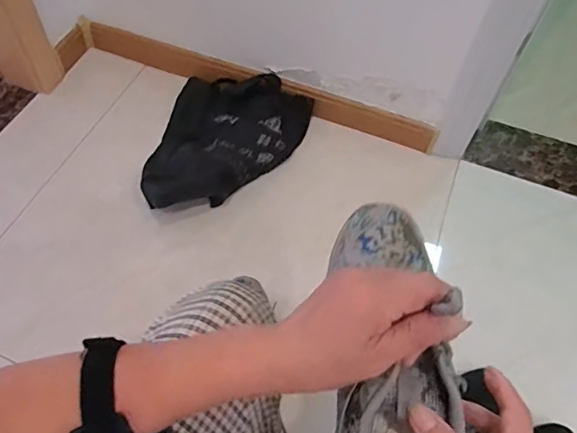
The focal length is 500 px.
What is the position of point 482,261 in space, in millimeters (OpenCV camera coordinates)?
(379, 87, 1018)

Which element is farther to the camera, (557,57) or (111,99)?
(557,57)

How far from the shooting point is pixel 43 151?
1115mm

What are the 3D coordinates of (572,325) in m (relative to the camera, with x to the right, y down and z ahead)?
(0.512, 0.196, 0.948)

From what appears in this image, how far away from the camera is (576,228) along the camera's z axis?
105.8 cm

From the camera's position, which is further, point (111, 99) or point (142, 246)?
point (111, 99)

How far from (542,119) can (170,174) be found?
2.912 feet

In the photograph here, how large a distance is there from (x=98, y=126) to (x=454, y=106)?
0.790 meters

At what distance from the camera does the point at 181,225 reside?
1.035 m

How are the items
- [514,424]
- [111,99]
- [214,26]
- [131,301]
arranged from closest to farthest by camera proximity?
[514,424]
[131,301]
[111,99]
[214,26]

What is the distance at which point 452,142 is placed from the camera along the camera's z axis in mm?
1094

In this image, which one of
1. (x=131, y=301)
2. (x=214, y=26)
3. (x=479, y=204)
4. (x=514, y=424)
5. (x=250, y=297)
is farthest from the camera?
(x=214, y=26)

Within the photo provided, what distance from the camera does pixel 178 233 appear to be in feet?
3.375

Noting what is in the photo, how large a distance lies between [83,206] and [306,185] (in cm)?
47.1

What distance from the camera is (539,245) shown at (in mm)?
1047

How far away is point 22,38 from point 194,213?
0.607 metres

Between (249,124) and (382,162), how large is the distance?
12.04 inches

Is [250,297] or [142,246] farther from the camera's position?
[142,246]

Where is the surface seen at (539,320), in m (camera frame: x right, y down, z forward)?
(0.454, 0.188, 0.948)

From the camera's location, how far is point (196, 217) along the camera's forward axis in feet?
3.429

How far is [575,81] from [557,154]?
0.349m

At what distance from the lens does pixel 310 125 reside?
1142 millimetres

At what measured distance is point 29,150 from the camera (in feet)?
3.674
